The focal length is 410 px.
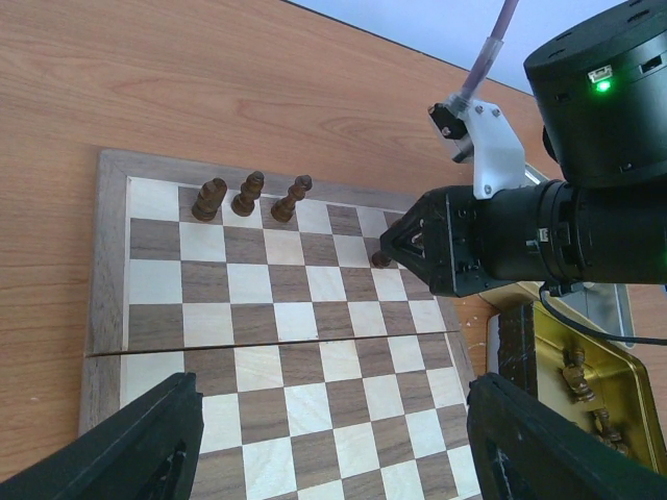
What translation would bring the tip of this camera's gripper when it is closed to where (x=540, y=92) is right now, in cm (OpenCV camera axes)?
(8.6, -10.1, 7.3)

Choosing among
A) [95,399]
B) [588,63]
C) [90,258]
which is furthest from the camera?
[90,258]

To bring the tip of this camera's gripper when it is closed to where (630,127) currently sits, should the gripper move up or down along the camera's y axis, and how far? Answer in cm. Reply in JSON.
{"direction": "up", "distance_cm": 8.3}

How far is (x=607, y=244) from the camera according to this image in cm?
18.9

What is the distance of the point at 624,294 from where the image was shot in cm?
48.8

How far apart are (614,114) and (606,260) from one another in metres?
0.072

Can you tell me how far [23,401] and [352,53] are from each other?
1.640 ft

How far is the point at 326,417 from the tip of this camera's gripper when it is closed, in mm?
189

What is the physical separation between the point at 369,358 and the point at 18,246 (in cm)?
24.4

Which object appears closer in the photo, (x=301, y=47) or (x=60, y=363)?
(x=60, y=363)

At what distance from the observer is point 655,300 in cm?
63.2

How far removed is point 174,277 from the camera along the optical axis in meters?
0.262

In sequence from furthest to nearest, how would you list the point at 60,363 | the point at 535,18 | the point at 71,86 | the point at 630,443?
1. the point at 535,18
2. the point at 630,443
3. the point at 71,86
4. the point at 60,363

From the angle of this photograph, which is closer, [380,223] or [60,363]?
[60,363]

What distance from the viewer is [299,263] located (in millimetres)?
313

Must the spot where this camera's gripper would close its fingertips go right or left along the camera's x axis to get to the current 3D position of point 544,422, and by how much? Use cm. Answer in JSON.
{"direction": "right", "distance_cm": 3.5}

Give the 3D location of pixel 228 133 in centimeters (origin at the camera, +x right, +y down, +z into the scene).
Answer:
(-9.2, -10.7, 37.0)

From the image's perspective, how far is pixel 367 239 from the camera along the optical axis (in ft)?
1.176

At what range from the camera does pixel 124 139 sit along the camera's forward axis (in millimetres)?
317

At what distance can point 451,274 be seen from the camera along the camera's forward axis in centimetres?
23.4

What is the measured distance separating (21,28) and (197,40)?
0.475 ft

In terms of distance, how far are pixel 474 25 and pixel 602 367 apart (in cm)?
51.9

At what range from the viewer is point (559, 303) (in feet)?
1.328

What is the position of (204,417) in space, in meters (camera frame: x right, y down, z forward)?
(-0.072, 0.096, 0.234)

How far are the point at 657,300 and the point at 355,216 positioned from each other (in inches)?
22.56

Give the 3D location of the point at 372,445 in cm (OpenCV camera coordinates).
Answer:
(2.9, 13.2, 27.6)

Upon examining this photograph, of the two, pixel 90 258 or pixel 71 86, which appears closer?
pixel 90 258
